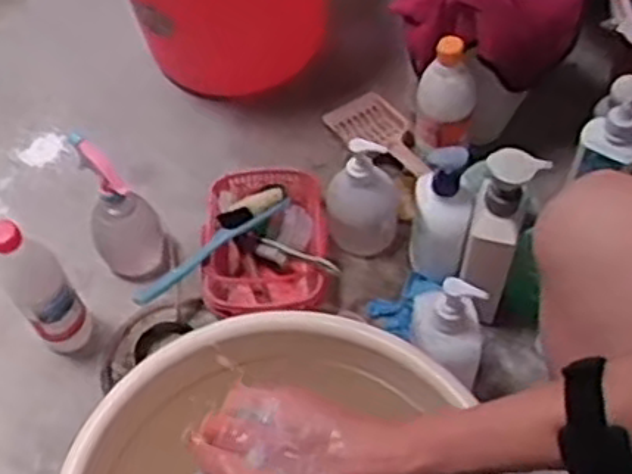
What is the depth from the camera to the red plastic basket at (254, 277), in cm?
105.1
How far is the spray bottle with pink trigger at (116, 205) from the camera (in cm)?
103.5
